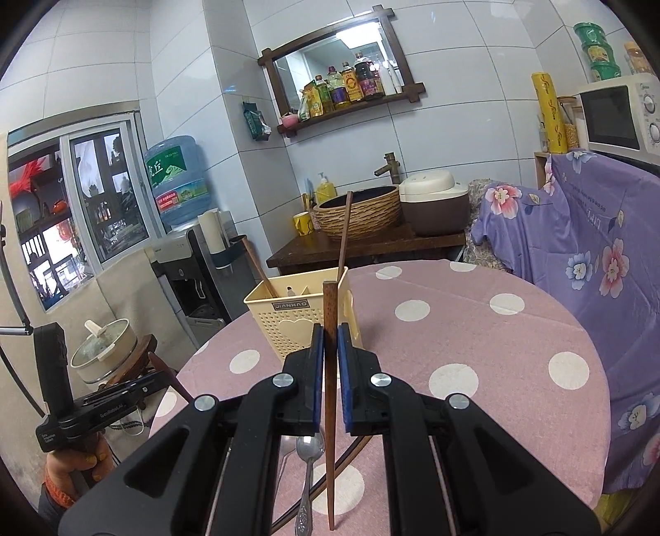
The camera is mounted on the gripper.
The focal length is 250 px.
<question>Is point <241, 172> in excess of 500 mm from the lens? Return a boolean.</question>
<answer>True</answer>
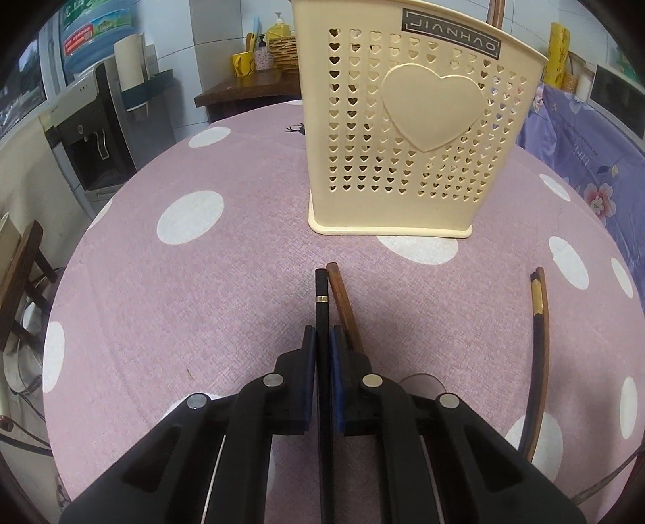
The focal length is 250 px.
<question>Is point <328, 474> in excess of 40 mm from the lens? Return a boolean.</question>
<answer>True</answer>
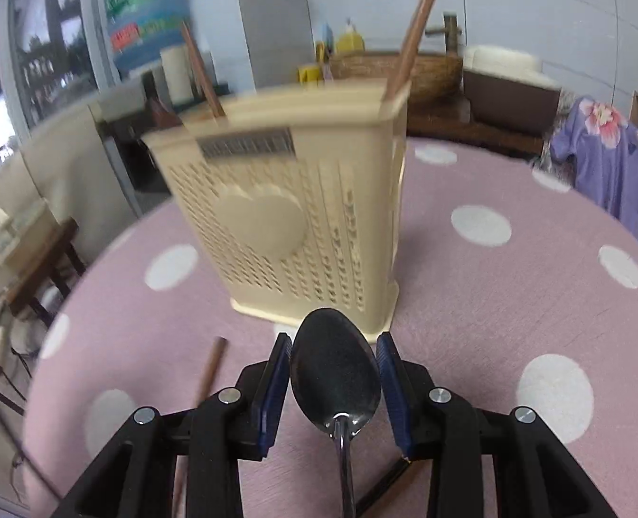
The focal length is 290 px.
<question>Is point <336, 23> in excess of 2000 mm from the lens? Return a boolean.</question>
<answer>False</answer>
